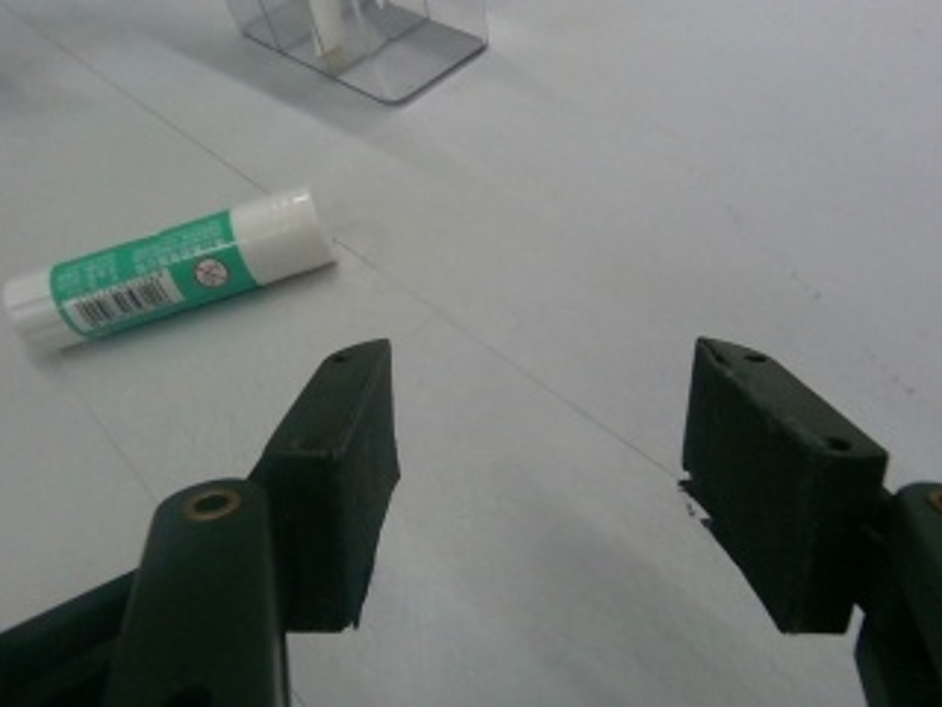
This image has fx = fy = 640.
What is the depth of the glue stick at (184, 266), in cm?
18.7
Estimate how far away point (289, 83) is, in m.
0.285
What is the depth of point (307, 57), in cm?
29.4
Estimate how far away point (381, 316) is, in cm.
19.6
